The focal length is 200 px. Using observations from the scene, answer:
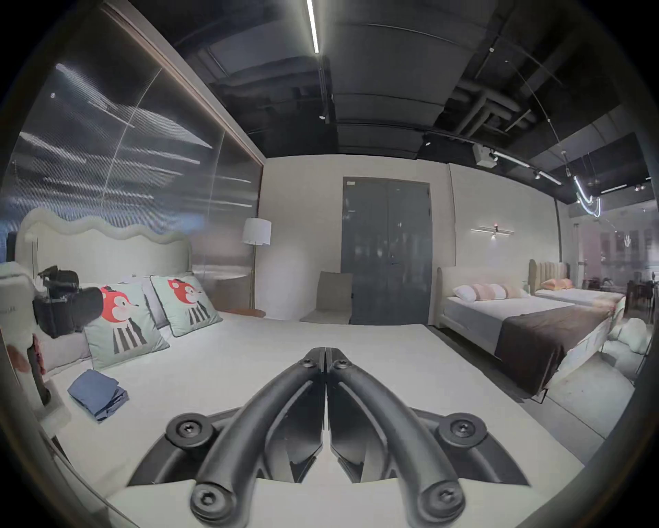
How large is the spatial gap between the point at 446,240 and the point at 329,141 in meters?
2.570

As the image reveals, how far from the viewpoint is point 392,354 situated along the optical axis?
2.773 ft

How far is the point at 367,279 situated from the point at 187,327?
2435mm

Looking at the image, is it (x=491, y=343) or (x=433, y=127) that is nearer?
(x=491, y=343)

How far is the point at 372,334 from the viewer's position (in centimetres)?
113.3

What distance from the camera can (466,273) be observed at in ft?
8.402

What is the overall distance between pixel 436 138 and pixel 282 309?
4.104m

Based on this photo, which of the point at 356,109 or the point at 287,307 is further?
the point at 287,307

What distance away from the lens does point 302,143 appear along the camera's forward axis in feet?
9.740

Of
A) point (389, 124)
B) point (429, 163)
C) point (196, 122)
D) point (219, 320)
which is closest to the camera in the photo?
point (219, 320)

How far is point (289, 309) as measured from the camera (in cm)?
291.6

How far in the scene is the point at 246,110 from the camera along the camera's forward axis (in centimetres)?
267.3

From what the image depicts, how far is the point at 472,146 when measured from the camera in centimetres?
271.1

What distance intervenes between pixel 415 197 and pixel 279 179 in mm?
2245

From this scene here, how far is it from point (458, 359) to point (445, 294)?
215.3 cm

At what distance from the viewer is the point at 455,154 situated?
9.098 feet

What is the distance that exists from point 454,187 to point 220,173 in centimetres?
356.3

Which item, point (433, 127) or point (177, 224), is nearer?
point (177, 224)

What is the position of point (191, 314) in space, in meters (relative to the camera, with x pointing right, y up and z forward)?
(-0.829, -0.293, 0.954)

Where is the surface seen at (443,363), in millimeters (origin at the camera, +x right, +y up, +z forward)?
(510, -439, 703)

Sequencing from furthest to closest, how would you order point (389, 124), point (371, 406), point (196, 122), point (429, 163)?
point (429, 163) > point (389, 124) > point (196, 122) > point (371, 406)

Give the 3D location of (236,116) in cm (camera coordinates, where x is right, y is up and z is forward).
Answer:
(-179.7, 287.1, 275.7)

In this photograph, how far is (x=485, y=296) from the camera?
83.78 inches
